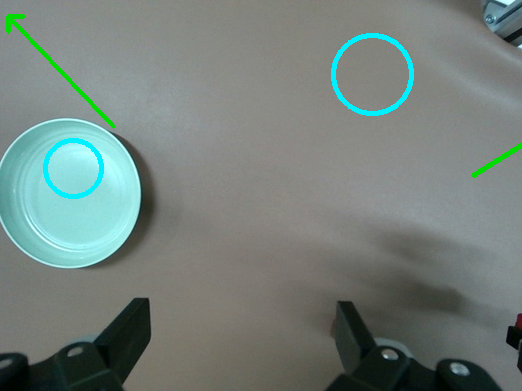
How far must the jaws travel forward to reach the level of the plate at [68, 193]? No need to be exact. 27 cm
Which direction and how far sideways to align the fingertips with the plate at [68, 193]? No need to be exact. 26 cm to the left
